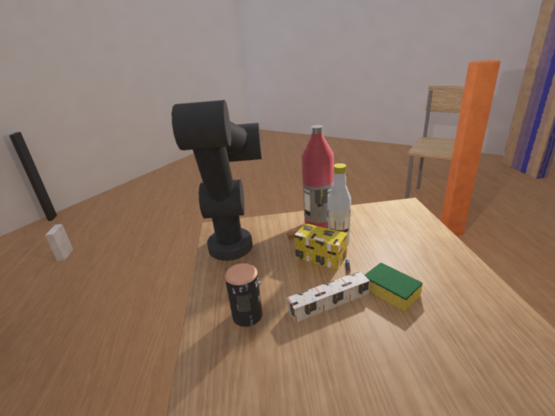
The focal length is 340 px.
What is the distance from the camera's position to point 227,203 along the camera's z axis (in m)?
0.857

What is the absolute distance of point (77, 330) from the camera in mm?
1782

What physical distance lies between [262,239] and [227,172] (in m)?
0.276

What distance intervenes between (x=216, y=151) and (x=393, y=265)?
1.687ft

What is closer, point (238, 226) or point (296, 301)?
point (296, 301)

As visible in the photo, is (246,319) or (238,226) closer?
(246,319)

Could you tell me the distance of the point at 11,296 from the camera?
206.7 cm

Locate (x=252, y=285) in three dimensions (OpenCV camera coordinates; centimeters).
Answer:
(-5.0, 15.2, 66.8)

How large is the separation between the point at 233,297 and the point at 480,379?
45.7cm

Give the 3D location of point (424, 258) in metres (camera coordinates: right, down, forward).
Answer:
(0.377, 0.129, 0.871)

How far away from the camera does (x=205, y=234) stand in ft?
3.454

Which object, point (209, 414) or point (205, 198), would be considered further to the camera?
point (205, 198)

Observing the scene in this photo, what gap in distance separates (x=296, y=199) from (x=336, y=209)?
2051mm

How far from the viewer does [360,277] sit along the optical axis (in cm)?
76.4

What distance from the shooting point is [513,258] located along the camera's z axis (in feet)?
6.669

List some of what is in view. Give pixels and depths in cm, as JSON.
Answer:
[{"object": "can", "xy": [243, 295], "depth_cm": 66.8}, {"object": "sponge", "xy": [393, 286], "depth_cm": 73.6}, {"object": "box", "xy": [321, 245], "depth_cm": 84.7}]

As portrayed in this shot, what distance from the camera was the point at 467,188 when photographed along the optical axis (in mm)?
2110

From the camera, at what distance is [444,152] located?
2393 millimetres
